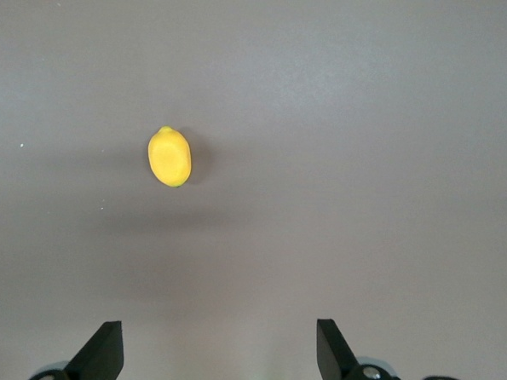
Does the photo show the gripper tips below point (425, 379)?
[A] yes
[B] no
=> [B] no
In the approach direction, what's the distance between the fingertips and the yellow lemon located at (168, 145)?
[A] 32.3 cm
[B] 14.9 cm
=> [A] 32.3 cm
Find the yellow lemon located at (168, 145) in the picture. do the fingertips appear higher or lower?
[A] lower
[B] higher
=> [A] lower
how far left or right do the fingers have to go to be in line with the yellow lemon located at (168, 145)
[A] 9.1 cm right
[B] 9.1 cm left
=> [B] 9.1 cm left
